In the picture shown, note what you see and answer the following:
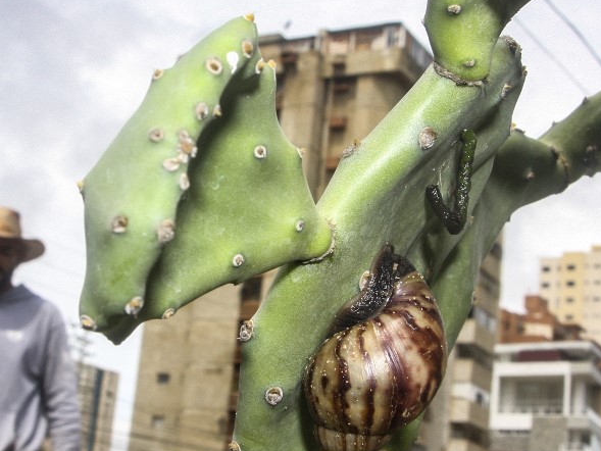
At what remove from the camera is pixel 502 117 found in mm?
1606

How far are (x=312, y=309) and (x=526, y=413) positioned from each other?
234 ft

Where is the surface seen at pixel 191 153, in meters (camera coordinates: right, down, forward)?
(-0.12, -0.08, 1.12)

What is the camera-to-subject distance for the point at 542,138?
2050mm

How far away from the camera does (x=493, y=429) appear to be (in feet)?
230

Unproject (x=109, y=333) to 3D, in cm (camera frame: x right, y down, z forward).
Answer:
(-22, 12, 117)

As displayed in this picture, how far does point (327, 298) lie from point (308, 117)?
41.1 meters

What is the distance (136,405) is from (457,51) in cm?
4409

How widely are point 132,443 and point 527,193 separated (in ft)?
147

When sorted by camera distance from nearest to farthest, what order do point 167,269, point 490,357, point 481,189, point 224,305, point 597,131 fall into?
point 167,269 → point 481,189 → point 597,131 → point 224,305 → point 490,357

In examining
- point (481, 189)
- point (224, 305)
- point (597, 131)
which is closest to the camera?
point (481, 189)

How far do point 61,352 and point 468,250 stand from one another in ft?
6.37

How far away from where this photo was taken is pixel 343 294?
1.39 m

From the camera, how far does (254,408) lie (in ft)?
4.45

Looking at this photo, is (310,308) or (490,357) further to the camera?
(490,357)

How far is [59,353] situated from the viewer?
3343 millimetres

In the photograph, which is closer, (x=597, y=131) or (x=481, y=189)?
(x=481, y=189)

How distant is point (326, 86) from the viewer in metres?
43.6

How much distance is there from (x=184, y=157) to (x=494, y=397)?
74952 millimetres

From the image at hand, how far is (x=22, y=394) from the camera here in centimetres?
323

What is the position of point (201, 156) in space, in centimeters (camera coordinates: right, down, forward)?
(-12, -8, 122)

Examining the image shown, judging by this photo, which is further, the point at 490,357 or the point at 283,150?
the point at 490,357

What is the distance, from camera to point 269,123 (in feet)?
4.18
